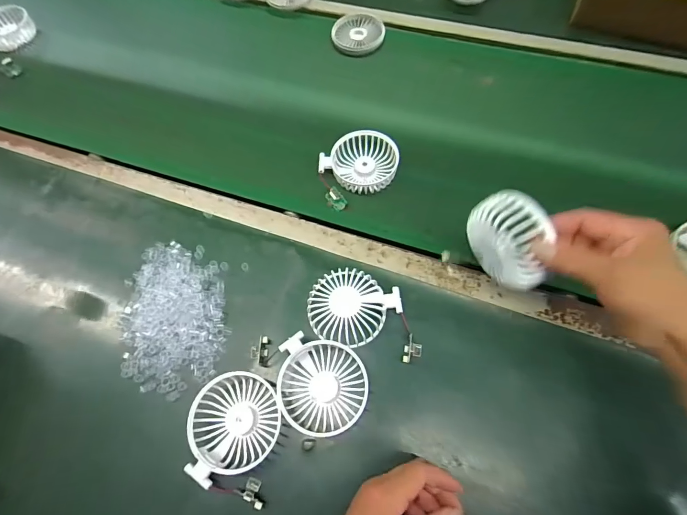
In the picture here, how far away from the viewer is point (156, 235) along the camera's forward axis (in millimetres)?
478

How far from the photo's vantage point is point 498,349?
39.8 cm

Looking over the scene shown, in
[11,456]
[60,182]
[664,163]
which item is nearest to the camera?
[11,456]

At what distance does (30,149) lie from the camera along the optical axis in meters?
0.558

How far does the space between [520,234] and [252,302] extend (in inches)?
11.60

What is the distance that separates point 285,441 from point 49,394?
0.280m

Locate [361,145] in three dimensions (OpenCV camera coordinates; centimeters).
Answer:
(2.6, -15.8, 51.6)

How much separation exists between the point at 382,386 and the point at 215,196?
13.04 inches

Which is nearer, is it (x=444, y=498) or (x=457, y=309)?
(x=444, y=498)

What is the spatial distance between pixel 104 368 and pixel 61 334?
0.073m

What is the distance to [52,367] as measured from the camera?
425 mm

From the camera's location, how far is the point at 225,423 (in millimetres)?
370

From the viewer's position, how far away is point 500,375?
15.40 inches

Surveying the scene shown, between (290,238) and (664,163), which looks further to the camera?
(664,163)

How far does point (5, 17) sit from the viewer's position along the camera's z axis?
0.665 m

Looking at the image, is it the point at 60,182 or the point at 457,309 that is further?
the point at 60,182

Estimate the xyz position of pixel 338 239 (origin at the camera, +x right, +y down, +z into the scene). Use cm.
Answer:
(-0.6, -2.4, 46.8)

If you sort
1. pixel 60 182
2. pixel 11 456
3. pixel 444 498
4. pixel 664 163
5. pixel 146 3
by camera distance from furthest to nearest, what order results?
pixel 664 163, pixel 146 3, pixel 60 182, pixel 11 456, pixel 444 498

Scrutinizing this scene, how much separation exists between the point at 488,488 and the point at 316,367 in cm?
20.4

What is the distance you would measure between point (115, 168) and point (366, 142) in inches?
14.49

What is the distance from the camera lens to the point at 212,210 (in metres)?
0.496

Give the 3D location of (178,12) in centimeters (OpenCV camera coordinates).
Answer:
(-33.1, -49.1, 73.2)

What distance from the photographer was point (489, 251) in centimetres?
34.6
